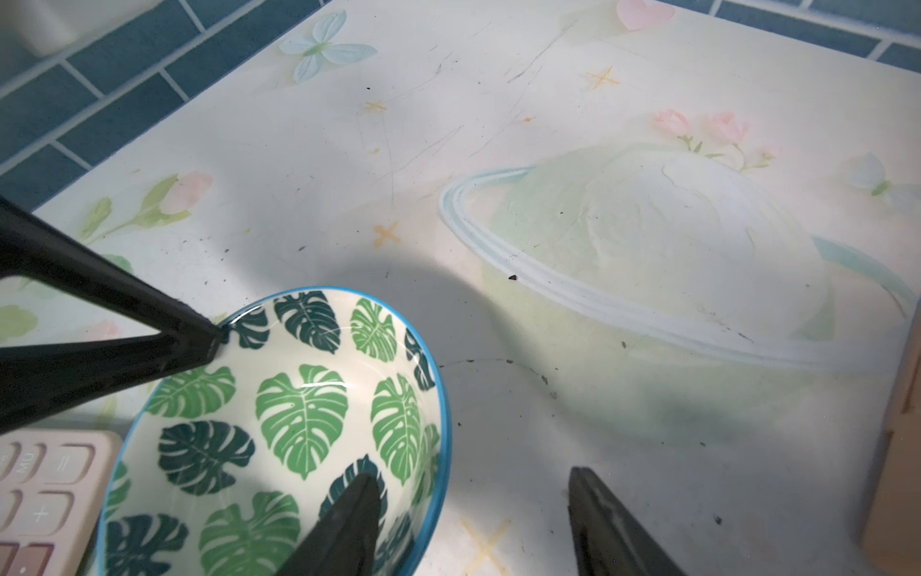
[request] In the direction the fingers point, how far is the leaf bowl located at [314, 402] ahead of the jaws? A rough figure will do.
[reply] The leaf bowl located at [314, 402] is 0.06 meters ahead.
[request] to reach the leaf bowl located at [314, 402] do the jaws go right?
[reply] no
